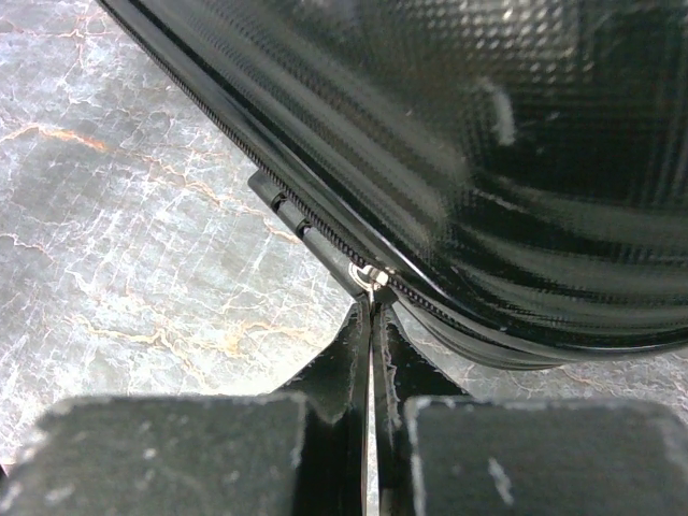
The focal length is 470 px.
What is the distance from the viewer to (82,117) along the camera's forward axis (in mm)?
362

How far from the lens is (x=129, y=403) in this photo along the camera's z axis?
0.04m

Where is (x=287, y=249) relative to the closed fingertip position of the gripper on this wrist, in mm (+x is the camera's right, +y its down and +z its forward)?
(-42, -22, 129)

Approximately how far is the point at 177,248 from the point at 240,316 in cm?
6.5

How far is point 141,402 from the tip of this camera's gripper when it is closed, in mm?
117

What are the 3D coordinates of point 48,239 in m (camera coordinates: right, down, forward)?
(-0.198, -0.013, 0.326)

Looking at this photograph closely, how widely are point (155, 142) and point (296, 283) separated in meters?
0.16

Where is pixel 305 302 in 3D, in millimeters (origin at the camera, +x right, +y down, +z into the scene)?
(-21, 25, 263)

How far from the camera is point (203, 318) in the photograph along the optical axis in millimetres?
275

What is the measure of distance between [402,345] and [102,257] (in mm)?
266

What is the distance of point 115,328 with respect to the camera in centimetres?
28.8

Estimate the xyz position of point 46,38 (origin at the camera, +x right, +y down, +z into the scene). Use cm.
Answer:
(-24.9, -18.5, 40.8)

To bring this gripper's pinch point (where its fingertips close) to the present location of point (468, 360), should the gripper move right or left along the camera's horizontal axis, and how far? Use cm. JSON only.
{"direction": "right", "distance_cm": 5.3}

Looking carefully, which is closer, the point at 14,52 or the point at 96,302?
the point at 96,302

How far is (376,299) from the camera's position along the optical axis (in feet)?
0.46

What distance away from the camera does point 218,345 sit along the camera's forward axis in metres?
0.27

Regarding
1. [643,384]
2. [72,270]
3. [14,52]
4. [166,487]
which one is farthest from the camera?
[14,52]

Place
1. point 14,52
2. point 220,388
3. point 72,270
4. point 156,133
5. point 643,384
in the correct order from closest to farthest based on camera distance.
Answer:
point 643,384
point 220,388
point 72,270
point 156,133
point 14,52

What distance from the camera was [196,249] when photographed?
0.964ft

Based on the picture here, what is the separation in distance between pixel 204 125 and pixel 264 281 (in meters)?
0.13

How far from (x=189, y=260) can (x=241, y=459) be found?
0.903 ft

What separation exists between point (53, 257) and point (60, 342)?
0.200 ft

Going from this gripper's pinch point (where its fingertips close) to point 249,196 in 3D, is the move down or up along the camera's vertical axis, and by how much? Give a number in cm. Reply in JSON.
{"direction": "up", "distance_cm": 5.6}

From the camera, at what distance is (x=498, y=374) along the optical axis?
0.23 meters

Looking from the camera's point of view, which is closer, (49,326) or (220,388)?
(220,388)

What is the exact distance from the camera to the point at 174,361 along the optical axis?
10.62 inches
